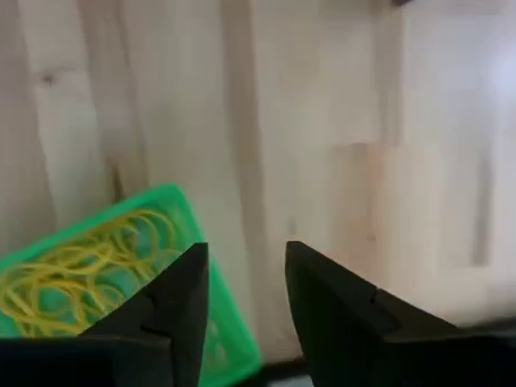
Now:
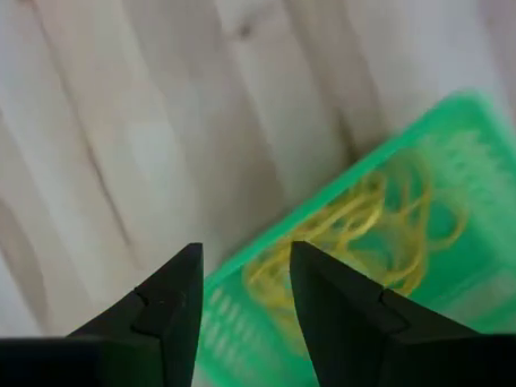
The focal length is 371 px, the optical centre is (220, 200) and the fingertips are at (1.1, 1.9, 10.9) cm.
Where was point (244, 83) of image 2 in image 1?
[38, 121]
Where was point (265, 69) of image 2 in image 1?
[59, 115]
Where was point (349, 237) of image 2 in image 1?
[97, 270]
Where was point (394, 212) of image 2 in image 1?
[140, 257]
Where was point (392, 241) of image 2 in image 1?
[134, 280]
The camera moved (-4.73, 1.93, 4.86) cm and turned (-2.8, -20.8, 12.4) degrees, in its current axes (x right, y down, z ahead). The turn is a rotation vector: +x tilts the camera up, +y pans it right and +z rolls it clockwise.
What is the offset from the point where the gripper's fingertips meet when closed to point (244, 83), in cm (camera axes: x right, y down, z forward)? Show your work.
Same point in image 1: (38, 121)
Lens distortion: small
With the camera's turn undone = (38, 121) rotated by (2.8, 20.8, -12.4) degrees = (171, 135)
Parallax in x = 171 − 244 = -73 px
Pixels from centre = 171 − 220 = -49 px
Depth = (focal length × move right − pixels from centre × move ahead) ÷ parallax = (371 × (-4.73) − (-49) × 4.86) ÷ (-73) = (-1754.83 − (-238.14)) ÷ (-73) = -1516.69 ÷ (-73) = 20.8 cm
Right of the camera = (x − centre x) × depth ÷ focal length = (244 − 220) × 20.8 ÷ 371 = 1.3 cm
Down from the camera = (y − centre y) × depth ÷ focal length = (83 − 200) × 20.8 ÷ 371 = -6.6 cm
From the fingertips = (right, down, depth) − fingertips = (1.3, -6.6, 20.8) − (1.1, 1.9, 10.9) = (0.2, -8.5, 9.9) cm
Is that point where the fingertips would close? no
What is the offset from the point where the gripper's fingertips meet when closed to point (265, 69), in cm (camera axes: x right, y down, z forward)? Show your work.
Same point in image 1: (59, 115)
Lens distortion: small
With the camera's turn undone = (59, 115) rotated by (2.8, 20.8, -12.4) degrees = (186, 124)
Parallax in x = 186 − 265 = -79 px
Pixels from centre = 186 − 220 = -34 px
Depth = (focal length × move right − pixels from centre × move ahead) ÷ parallax = (371 × (-4.73) − (-34) × 4.86) ÷ (-79) = (-1754.83 − (-165.24)) ÷ (-79) = -1589.59 ÷ (-79) = 20.1 cm
Right of the camera = (x − centre x) × depth ÷ focal length = (265 − 220) × 20.1 ÷ 371 = 2.4 cm
Down from the camera = (y − centre y) × depth ÷ focal length = (69 − 200) × 20.1 ÷ 371 = -7.1 cm
From the fingertips = (right, down, depth) − fingertips = (2.4, -7.1, 20.1) − (1.1, 1.9, 10.9) = (1.3, -9.0, 9.2) cm
Is that point where the fingertips would close? no
